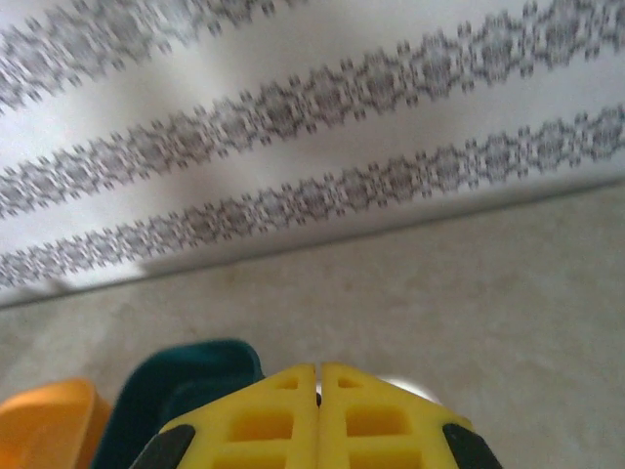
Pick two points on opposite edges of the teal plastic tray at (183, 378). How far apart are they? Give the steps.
Physical size: about 16.1 cm
Edge pixels: (102, 437), (243, 343)
Size in the image = sqrt((243 - 102)^2 + (437 - 343)^2) = 169 px
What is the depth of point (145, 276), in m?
0.65
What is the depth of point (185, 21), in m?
0.39
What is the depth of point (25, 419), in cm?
45.9
